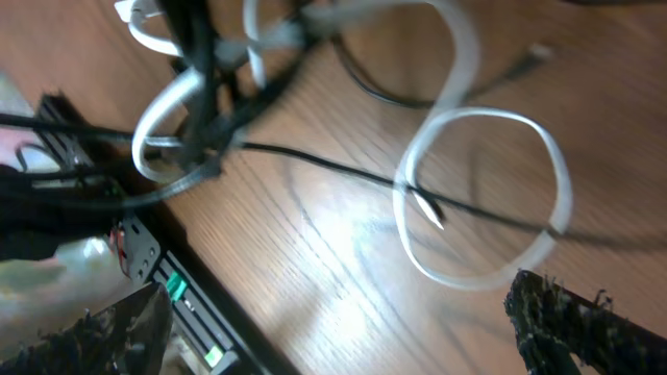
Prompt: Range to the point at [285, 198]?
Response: 324 mm

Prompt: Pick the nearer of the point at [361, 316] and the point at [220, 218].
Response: The point at [361, 316]

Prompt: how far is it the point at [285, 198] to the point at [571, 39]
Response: 251 mm

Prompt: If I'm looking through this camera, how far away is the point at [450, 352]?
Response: 269 mm

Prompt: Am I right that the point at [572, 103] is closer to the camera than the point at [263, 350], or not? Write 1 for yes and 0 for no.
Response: 1

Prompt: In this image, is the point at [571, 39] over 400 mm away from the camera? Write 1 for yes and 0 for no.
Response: 0

